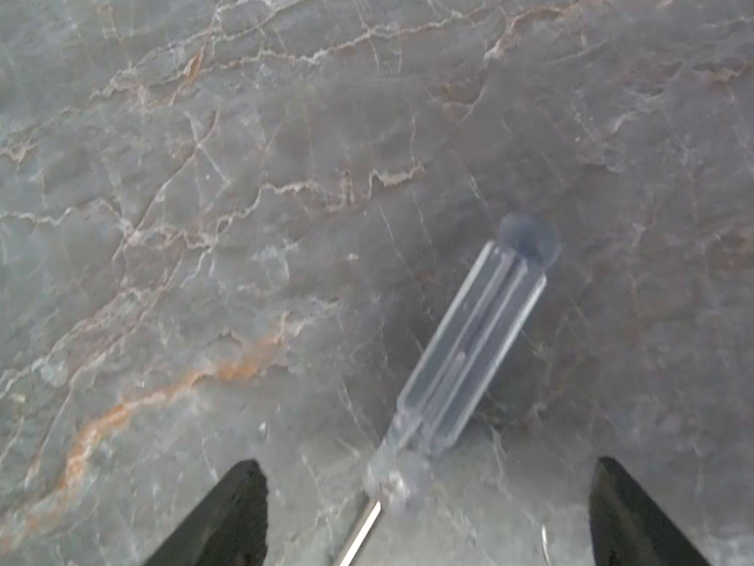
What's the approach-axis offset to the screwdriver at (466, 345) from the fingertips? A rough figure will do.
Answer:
roughly 3 centimeters
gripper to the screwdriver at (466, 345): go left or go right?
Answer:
right
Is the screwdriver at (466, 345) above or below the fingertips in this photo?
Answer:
above
